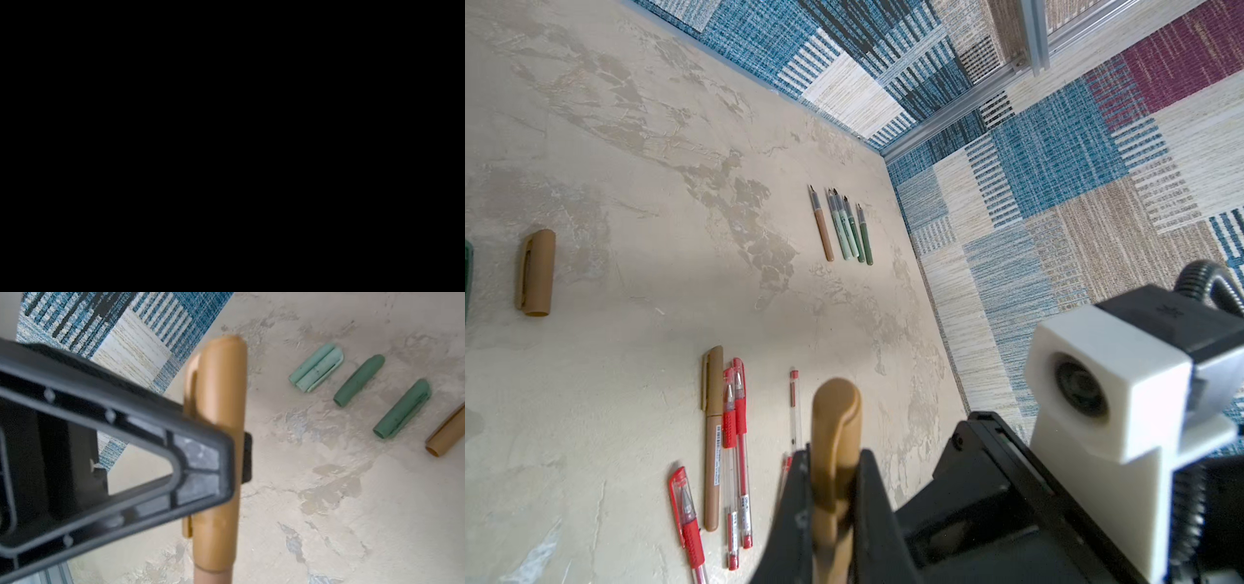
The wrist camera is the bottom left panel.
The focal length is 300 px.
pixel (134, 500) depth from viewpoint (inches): 2.9
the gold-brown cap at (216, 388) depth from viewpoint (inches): 2.8
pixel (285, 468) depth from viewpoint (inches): 12.7
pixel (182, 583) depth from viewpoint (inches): 12.7
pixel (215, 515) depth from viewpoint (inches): 3.0
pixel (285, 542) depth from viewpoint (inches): 11.3
